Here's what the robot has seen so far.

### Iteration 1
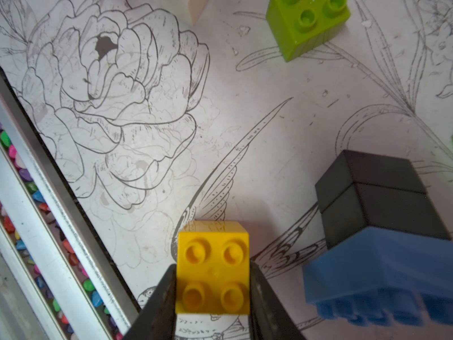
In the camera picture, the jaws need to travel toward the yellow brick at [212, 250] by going up.

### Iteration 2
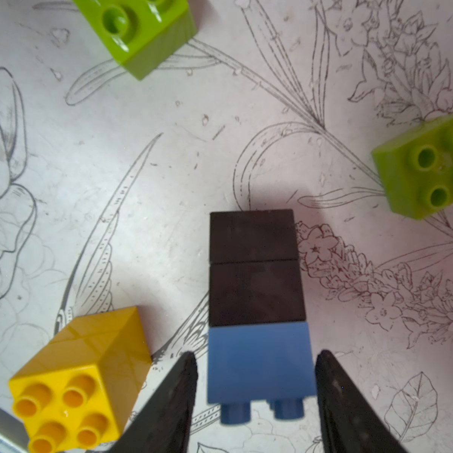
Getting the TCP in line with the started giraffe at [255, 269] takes 0 cm left and 3 cm up.
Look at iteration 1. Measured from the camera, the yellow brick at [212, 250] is 9 cm away.

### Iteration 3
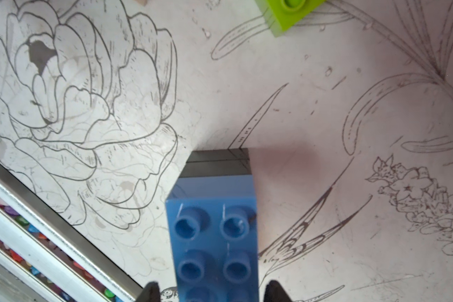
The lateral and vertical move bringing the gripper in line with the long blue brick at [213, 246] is 0 cm right and 3 cm up.
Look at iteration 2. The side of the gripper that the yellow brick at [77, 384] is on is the left.

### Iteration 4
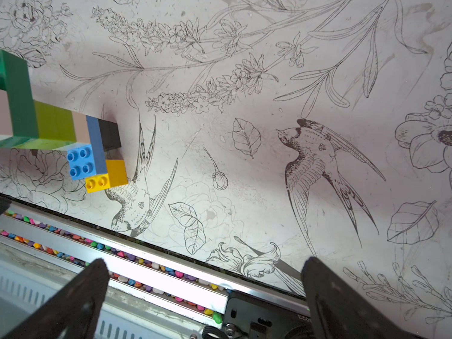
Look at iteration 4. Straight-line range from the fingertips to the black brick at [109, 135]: 22 cm.
